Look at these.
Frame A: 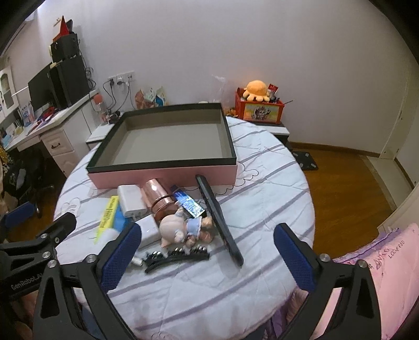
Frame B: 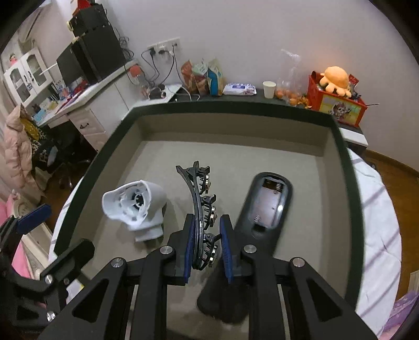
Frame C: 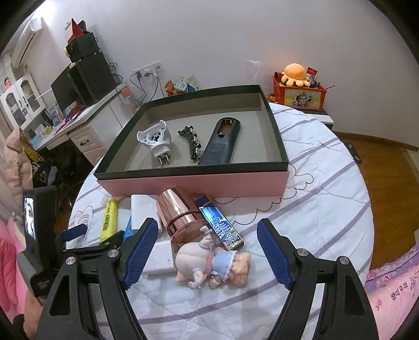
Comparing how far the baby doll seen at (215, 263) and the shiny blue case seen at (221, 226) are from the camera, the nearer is the baby doll.
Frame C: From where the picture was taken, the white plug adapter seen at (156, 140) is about 273 millimeters away.
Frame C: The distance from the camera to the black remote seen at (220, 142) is 253 millimeters.
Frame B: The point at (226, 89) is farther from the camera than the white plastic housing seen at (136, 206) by 703 millimeters.
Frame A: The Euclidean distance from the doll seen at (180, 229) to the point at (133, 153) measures 235 millimeters.
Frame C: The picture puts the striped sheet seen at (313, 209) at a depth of 166 millimeters.
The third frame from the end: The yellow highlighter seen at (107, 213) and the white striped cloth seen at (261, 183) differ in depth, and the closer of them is the yellow highlighter.
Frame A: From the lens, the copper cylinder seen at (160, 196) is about 227 millimeters away.
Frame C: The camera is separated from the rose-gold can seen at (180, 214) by 165 millimeters.
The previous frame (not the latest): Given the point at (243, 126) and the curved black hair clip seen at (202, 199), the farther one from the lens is the point at (243, 126).
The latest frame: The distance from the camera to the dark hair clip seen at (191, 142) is 274 millimeters.
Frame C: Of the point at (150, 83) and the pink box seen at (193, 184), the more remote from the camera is the point at (150, 83).
